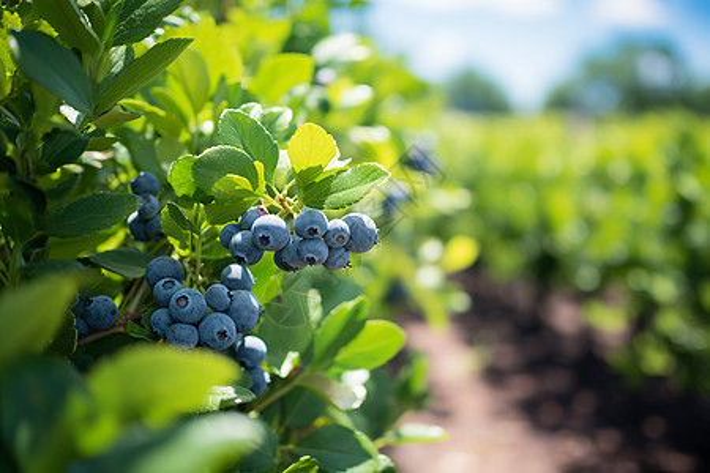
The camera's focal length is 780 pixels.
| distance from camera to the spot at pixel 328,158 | 315 mm |
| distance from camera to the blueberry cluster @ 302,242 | 313 mm |
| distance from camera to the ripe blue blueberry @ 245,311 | 314 mm |
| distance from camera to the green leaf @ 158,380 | 209 mm |
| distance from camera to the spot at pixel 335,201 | 320 mm |
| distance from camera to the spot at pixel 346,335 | 389 mm |
